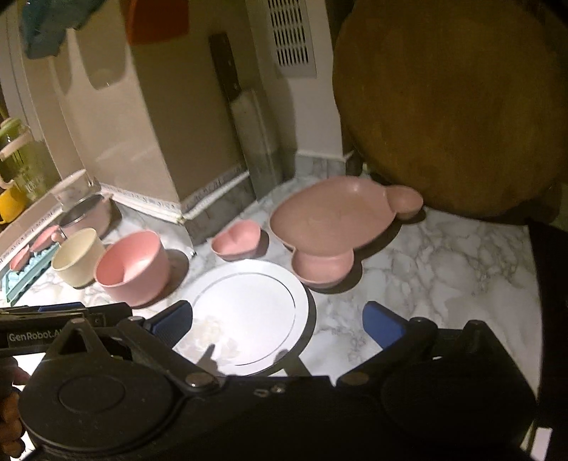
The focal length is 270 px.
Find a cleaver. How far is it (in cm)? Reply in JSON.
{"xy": [245, 117], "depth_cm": 39.5}
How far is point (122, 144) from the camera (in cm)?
36.1
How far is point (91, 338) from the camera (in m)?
0.065
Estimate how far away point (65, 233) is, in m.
0.418
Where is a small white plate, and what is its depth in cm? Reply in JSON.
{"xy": [245, 308], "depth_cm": 29.8}
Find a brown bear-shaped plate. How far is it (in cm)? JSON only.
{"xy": [330, 220], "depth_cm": 40.1}
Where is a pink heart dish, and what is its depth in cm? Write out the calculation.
Position in the image: (237, 241)
Opposite edges: (211, 245), (260, 236)
Size in the image = √((260 − 211)² + (245 − 236)²) = 50 px
Physical size ≈ 7.1 cm
Depth = focal length × physical size ÷ size in the image = 270 × 7.1 ÷ 50 = 38.3 cm
